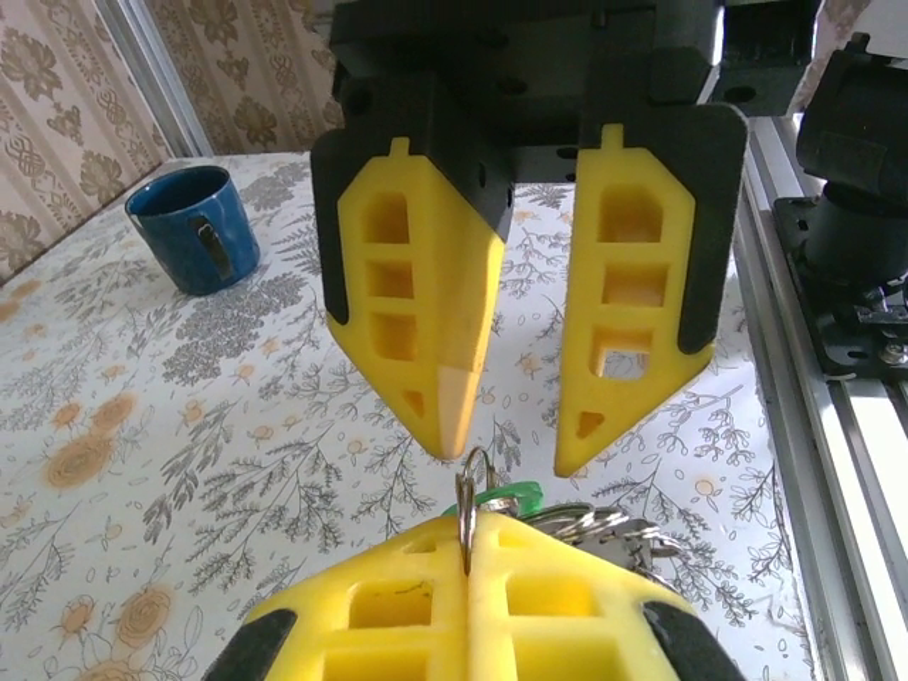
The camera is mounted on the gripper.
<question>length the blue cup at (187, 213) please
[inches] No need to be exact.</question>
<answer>5 inches.</answer>
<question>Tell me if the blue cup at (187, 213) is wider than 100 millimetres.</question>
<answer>No.</answer>
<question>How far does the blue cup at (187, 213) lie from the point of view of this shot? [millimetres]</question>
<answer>439 millimetres.</answer>
